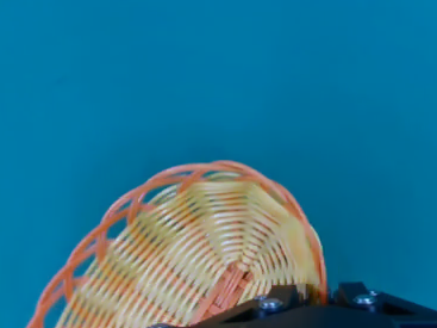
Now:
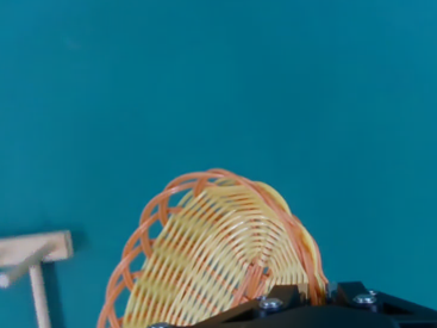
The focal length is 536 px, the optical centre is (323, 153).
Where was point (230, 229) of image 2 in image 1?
moved
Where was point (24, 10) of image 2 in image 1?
out of view
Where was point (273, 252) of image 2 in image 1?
moved
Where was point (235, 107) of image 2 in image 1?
[132, 174]
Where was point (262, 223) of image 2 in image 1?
moved
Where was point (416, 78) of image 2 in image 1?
[389, 96]
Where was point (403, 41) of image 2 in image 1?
[361, 46]
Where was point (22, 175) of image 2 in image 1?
out of view
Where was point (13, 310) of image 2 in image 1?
out of view
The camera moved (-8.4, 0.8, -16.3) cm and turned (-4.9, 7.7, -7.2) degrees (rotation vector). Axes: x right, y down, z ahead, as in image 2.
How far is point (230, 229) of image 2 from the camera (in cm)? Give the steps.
Match in image 1: it moved, so can't triangulate
Depth by eye ≈ 23.3 cm
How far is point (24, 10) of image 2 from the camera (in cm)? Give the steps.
Match in image 1: out of view, so can't triangulate
Depth by eye ≈ 44.9 cm
